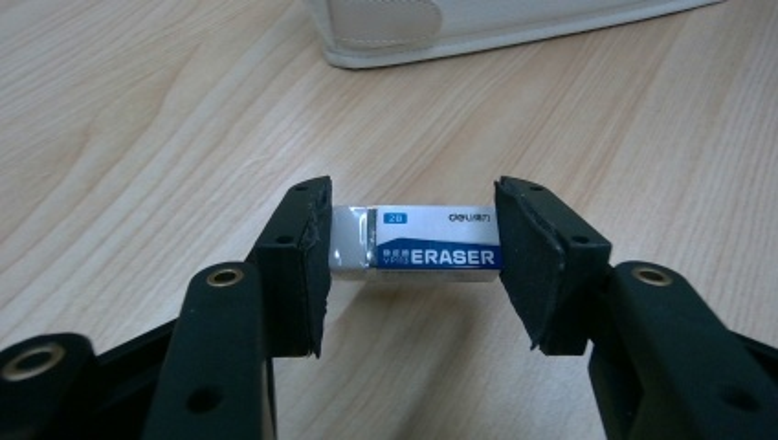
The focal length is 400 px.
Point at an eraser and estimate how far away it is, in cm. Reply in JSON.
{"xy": [419, 242], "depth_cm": 9.0}
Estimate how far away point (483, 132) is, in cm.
15.2
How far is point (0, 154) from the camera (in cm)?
14.8
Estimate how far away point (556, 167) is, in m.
0.14
